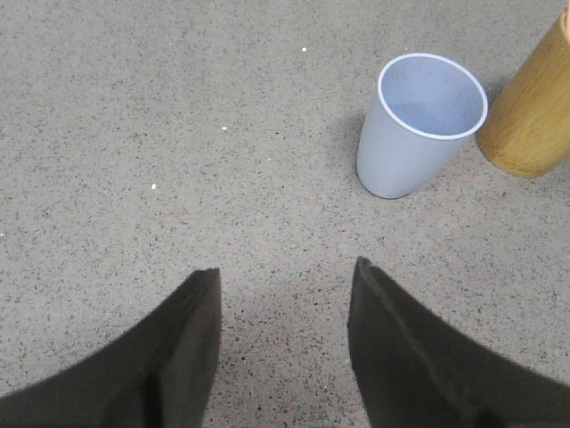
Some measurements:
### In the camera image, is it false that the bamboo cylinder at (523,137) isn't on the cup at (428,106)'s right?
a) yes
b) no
a)

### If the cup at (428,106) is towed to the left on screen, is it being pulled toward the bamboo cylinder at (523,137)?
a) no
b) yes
a)

